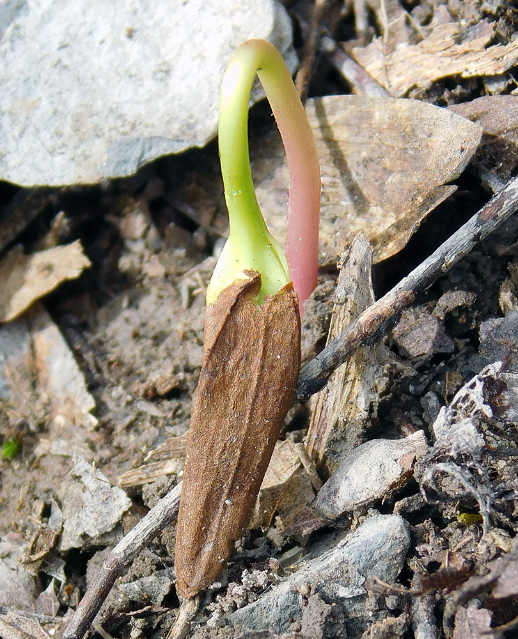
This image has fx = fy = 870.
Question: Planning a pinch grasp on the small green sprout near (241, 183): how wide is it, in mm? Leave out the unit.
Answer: 5

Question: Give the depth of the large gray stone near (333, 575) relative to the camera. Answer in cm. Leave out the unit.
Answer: 4.2

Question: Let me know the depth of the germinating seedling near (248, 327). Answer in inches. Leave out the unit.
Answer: 1.8

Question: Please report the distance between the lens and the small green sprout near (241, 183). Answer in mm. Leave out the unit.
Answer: 45

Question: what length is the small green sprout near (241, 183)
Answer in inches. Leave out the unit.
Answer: 0.5

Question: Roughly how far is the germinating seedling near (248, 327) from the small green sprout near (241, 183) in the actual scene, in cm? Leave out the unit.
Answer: 0.8

